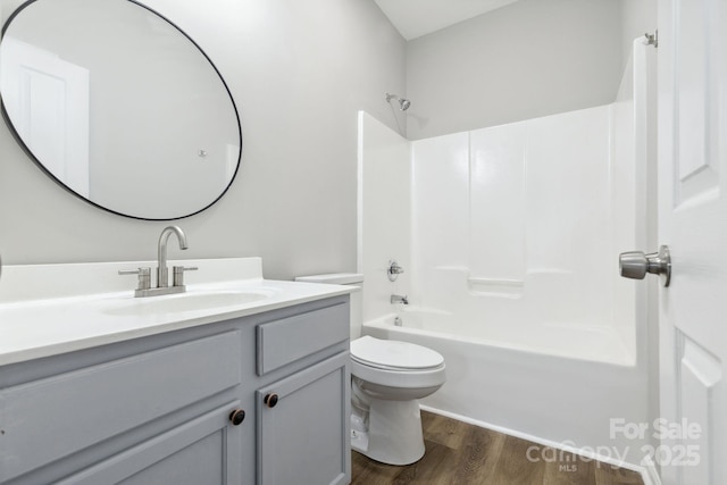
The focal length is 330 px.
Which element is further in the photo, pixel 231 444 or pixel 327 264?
pixel 327 264

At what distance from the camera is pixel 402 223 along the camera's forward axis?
2.76m

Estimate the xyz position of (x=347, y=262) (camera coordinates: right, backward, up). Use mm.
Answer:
(-104, -2113, -130)

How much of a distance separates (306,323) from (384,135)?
5.99 ft

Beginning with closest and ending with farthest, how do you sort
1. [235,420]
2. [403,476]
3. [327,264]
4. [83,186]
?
[235,420]
[83,186]
[403,476]
[327,264]

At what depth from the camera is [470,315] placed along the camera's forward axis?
258 centimetres

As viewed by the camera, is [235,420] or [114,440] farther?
[235,420]

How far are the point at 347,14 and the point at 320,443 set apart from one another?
2.39m

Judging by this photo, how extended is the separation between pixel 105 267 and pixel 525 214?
2.43 m

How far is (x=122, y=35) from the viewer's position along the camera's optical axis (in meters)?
1.10

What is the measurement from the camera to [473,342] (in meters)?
1.90

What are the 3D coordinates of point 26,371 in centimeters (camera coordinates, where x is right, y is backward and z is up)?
(-52, -51, -20)

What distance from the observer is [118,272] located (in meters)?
1.04

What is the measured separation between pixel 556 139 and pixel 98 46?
8.27 feet

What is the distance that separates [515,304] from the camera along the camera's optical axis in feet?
7.97

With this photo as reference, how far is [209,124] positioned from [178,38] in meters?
0.31

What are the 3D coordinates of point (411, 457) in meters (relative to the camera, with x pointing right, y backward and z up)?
(0.22, -1.55, -1.00)

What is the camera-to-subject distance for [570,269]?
7.38ft

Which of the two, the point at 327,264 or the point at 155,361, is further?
the point at 327,264

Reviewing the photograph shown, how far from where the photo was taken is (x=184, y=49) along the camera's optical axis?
1259 millimetres

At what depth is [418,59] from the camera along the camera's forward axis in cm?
293

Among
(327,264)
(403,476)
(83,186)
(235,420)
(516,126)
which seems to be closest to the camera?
(235,420)

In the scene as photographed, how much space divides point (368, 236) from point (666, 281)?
1.80m
